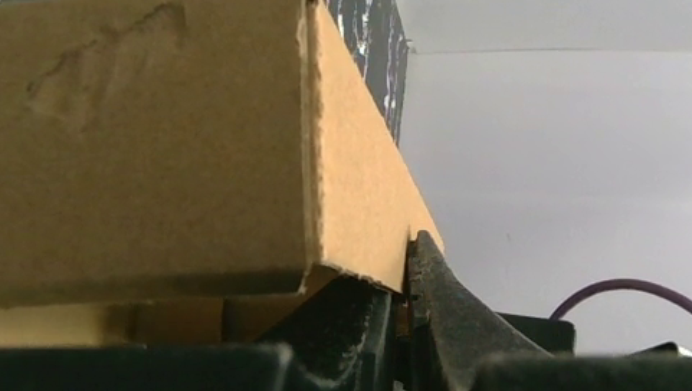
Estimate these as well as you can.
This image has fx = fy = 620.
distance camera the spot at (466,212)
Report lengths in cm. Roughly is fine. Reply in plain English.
The distance between the lens and the spot at (466,212) is 85 centimeters.

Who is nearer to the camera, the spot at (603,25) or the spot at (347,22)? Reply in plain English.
Between the spot at (603,25) and the spot at (347,22), the one more in the foreground is the spot at (347,22).

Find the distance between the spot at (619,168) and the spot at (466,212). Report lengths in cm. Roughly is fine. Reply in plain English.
The actual distance between the spot at (619,168) and the spot at (466,212) is close to 22 centimeters.

